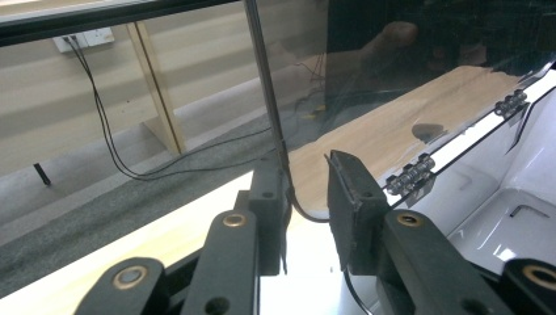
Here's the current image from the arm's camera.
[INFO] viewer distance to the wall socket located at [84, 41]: 94 centimetres.
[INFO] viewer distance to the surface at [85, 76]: 100 centimetres.
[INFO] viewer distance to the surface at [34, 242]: 108 centimetres.
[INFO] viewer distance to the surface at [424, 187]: 11 centimetres.
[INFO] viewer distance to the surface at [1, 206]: 122 centimetres.
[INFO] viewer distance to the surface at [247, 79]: 148 centimetres.
